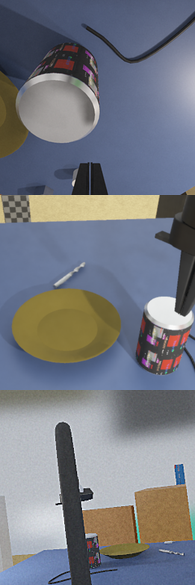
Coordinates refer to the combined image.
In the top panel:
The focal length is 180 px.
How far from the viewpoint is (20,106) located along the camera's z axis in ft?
0.51

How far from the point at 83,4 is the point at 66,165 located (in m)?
0.28

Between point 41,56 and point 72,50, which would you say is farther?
point 41,56

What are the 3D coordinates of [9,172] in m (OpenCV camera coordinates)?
(-0.176, 0.150, 0.360)

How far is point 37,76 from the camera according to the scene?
145 mm

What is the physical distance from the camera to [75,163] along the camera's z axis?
34.9cm

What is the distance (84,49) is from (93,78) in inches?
2.52

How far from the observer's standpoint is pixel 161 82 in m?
0.27

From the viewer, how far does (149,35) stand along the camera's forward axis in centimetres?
23.4

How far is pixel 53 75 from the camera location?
5.63 inches

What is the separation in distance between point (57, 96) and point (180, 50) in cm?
18.2

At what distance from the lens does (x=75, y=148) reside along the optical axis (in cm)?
32.9

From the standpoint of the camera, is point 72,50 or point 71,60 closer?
point 71,60

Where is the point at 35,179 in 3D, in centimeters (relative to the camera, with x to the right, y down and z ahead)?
(-12.6, 16.8, 37.2)

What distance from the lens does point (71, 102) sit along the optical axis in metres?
0.15

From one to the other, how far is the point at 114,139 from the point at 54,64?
0.659 ft

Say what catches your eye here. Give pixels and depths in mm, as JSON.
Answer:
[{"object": "can", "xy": [61, 95], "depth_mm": 149}]

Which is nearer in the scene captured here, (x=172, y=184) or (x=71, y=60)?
(x=71, y=60)
